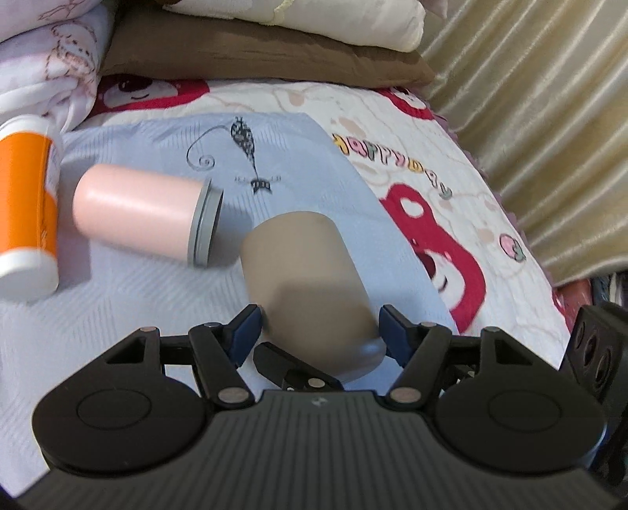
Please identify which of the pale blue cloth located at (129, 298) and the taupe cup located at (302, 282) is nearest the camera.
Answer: The taupe cup.
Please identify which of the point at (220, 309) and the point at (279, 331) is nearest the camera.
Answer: The point at (279, 331).
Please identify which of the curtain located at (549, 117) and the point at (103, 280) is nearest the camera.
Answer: The point at (103, 280).
